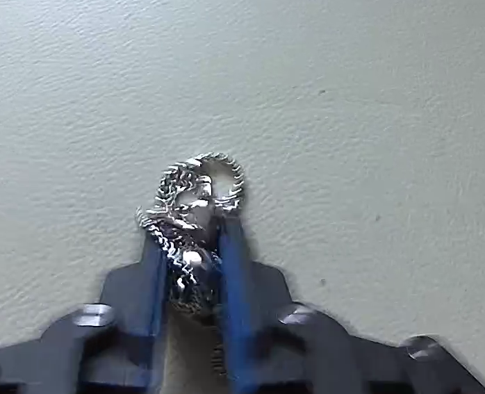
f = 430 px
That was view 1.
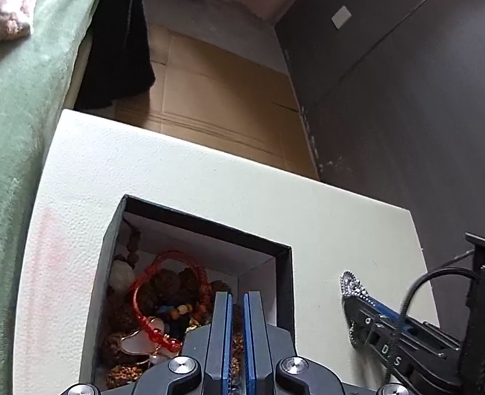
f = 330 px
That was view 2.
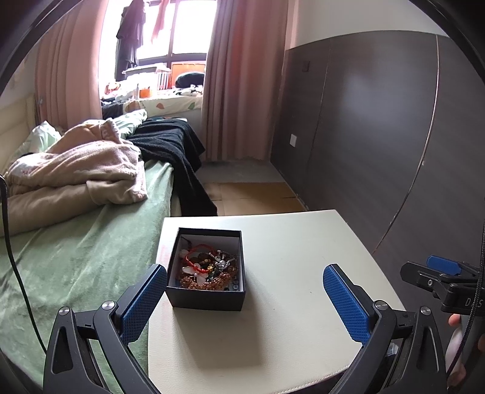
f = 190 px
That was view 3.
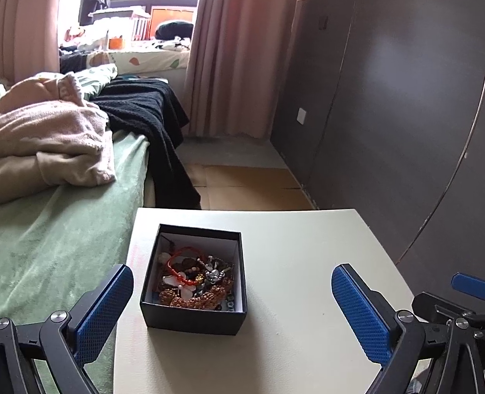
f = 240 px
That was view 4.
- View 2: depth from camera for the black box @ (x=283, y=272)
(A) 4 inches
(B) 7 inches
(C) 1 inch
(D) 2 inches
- (B) 7 inches
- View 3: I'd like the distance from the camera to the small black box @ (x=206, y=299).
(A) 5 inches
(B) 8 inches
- (B) 8 inches
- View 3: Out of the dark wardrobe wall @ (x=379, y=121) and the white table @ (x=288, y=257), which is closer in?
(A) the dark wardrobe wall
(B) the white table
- (B) the white table
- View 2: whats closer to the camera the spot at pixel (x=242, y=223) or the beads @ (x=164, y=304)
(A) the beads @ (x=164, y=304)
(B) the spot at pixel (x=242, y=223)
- (A) the beads @ (x=164, y=304)
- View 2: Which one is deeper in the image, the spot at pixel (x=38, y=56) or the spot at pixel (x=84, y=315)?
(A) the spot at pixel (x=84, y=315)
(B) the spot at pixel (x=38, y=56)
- (B) the spot at pixel (x=38, y=56)
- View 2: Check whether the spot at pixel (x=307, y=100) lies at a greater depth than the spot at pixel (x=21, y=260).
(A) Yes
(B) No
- (A) Yes
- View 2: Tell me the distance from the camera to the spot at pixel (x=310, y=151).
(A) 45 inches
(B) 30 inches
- (A) 45 inches
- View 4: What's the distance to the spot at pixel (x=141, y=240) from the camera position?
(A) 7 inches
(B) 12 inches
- (B) 12 inches
